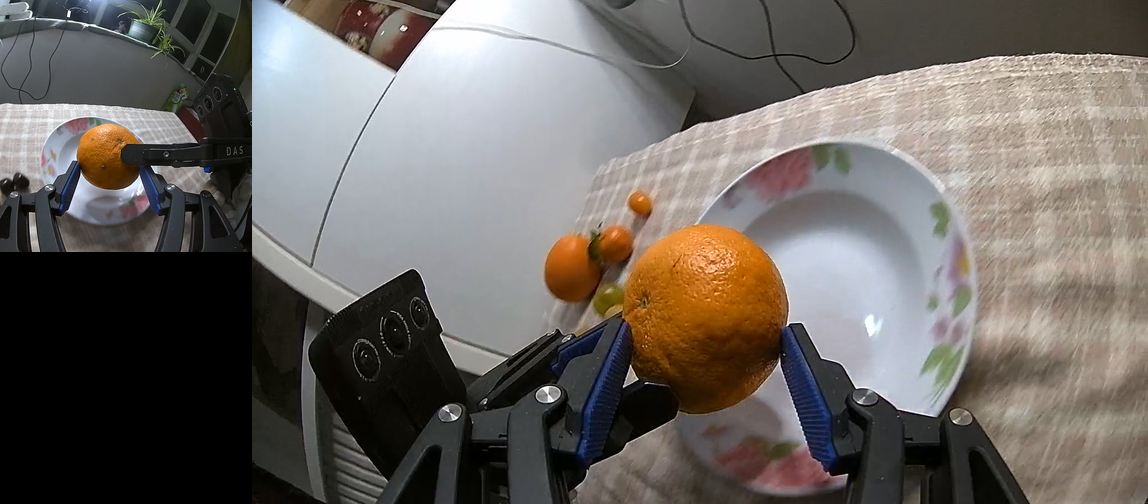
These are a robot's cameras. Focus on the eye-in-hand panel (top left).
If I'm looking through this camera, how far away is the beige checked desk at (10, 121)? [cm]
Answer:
Roughly 16.7 centimeters.
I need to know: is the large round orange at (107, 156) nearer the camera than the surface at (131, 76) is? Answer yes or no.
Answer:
Yes.
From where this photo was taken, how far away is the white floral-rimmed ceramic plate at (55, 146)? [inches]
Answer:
Depth: 6.3 inches.
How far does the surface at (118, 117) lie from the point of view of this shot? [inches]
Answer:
Roughly 12.6 inches from the viewpoint.
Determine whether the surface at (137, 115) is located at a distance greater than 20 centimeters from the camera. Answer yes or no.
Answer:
Yes.
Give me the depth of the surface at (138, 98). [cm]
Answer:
I'd estimate 78.9 centimeters.
